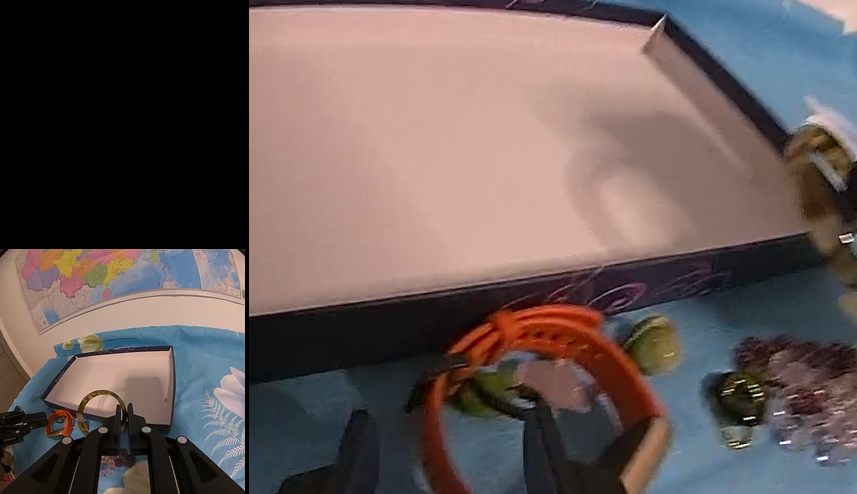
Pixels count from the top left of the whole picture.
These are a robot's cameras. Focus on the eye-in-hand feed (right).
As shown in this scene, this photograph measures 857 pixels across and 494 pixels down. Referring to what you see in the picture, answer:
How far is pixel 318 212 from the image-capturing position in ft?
0.59

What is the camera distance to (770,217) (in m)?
0.28

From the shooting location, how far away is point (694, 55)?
340 millimetres

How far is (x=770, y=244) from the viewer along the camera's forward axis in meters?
0.21

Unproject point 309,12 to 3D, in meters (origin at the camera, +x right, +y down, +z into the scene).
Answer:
(-0.111, -0.114, 0.243)

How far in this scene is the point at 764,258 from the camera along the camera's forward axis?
0.22 metres

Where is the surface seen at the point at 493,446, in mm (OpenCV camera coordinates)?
(-15, 54, 151)

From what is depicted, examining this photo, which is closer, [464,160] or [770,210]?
[464,160]

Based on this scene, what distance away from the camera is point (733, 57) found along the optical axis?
0.44m

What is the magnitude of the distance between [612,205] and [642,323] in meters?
0.07

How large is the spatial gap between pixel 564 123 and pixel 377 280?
0.13 m

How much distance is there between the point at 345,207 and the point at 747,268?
15.3 cm

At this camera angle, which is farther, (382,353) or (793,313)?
(793,313)

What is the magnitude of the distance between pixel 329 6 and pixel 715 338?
0.741ft

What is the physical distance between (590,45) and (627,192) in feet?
0.43

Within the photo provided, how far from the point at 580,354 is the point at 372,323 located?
6.3 centimetres

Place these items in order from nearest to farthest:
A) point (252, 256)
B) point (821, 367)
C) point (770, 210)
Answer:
point (252, 256) → point (821, 367) → point (770, 210)

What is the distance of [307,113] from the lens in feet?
0.69

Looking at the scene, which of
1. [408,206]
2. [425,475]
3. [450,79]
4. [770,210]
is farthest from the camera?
[770,210]

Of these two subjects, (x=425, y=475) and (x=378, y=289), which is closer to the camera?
(x=425, y=475)

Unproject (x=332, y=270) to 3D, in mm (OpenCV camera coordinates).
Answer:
(-67, 7, 168)

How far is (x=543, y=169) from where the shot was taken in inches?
9.43

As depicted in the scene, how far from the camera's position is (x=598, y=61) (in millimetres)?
332
